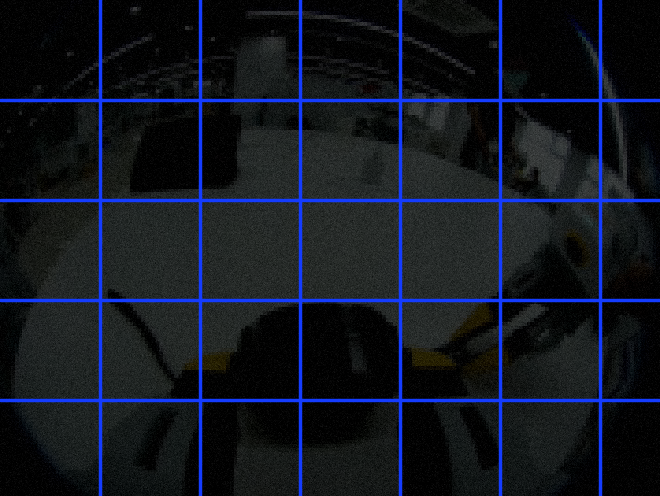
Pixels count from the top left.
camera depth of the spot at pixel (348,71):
4590 millimetres
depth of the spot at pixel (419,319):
197 millimetres
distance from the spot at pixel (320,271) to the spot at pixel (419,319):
114 millimetres
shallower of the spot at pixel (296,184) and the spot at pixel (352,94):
the spot at pixel (296,184)
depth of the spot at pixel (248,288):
198 millimetres
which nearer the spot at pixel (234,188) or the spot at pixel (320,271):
the spot at pixel (320,271)
